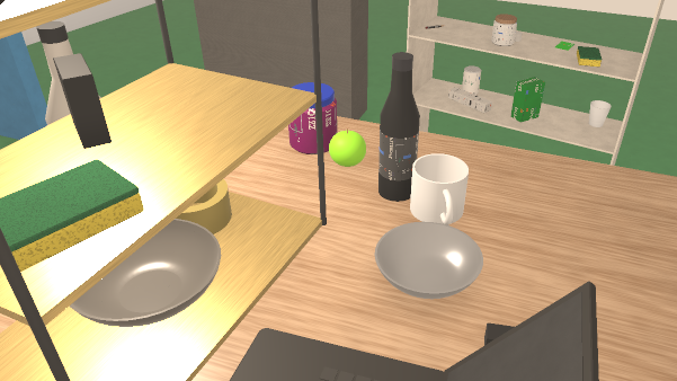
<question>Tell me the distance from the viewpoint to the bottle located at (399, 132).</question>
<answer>83.6 centimeters</answer>
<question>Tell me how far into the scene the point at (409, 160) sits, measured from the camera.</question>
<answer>86.7 centimeters</answer>
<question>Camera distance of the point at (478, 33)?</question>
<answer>227.4 centimeters</answer>
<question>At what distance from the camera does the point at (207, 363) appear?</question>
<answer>65.5 centimeters</answer>
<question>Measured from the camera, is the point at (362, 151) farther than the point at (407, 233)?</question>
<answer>yes</answer>
